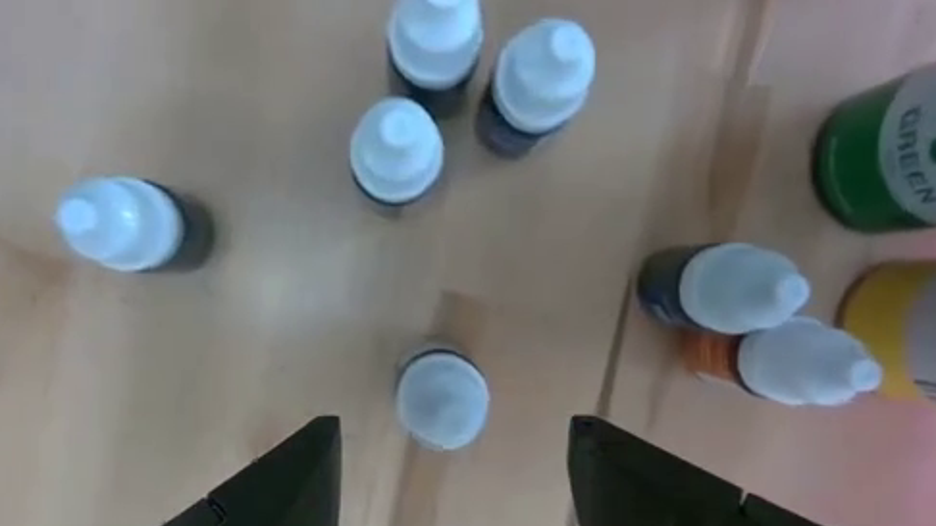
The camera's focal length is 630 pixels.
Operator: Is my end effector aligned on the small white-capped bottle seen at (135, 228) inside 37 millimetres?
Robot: No
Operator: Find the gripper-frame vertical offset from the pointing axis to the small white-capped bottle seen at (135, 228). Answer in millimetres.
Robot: The gripper should go 37 millimetres up.
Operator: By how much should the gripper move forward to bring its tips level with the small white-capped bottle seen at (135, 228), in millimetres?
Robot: Something like 14 millimetres.
